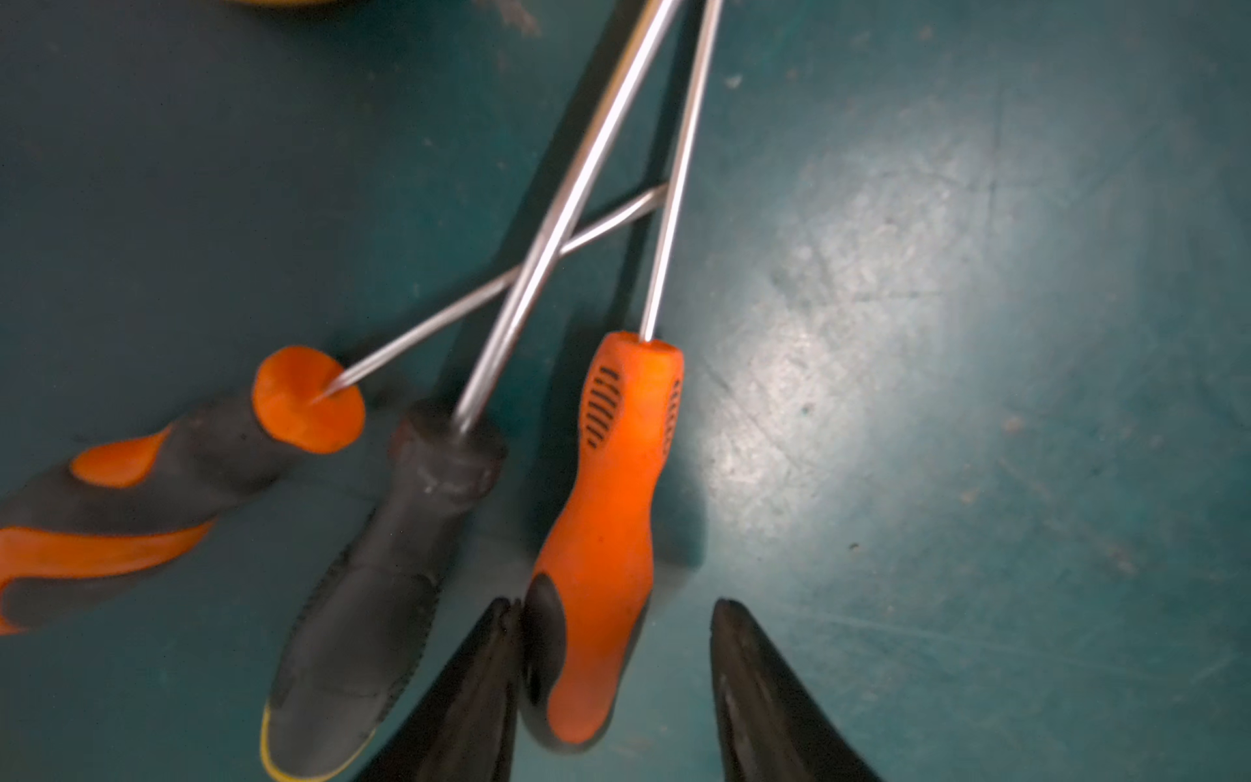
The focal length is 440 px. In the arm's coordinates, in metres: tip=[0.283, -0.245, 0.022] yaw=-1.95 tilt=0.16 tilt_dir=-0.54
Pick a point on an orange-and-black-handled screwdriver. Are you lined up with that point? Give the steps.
Orange-and-black-handled screwdriver: pixel (111, 514)
Spot straight below the gripper: (621, 629)
Offset right in the picture ≈ -0.087 m
Offset up in the picture ≈ 0.035 m
Picture right, in the arm's axes = (cos(yaw), sin(yaw)) = (cos(-1.95), sin(-1.95)) = (-0.370, -0.929)
Picture up, in the arm's axes = (-sin(yaw), cos(yaw)) = (0.929, -0.370)
Move = offset right × picture right + offset up × picture up = -0.087 × (-0.370, -0.929) + 0.035 × (0.929, -0.370) = (0.065, 0.068) m
New position = tip + move = (0.283, -0.245) + (0.065, 0.068) = (0.348, -0.177) m
Distance to move = √(0.065² + 0.068²) = 0.094 m
Lined up (within 0.02 m)? 0.094 ≥ 0.02, so no
